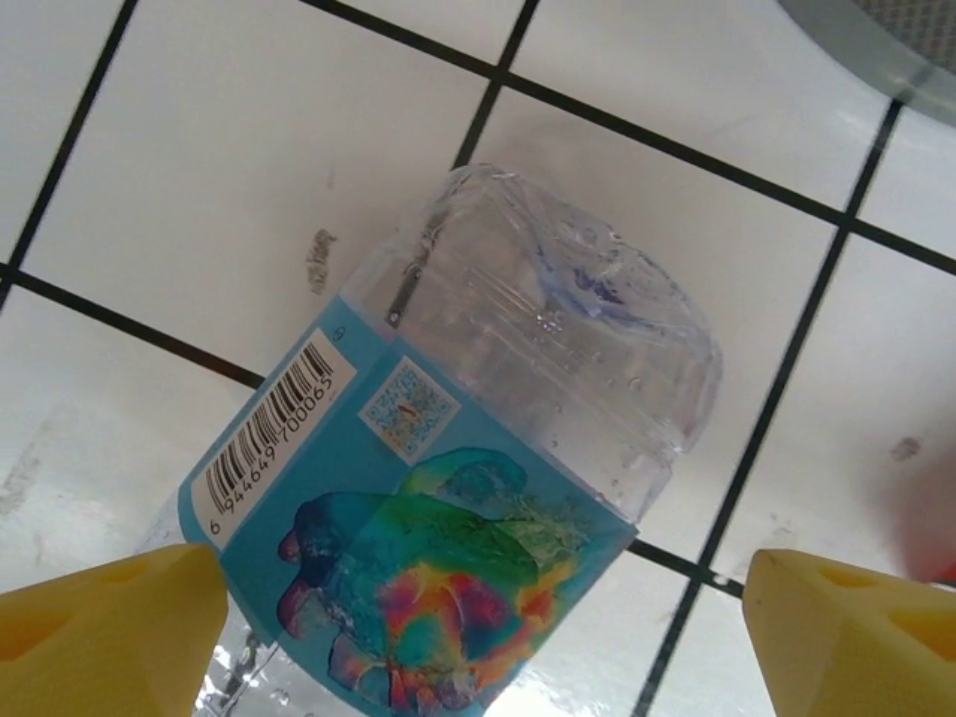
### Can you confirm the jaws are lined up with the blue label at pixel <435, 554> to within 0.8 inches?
yep

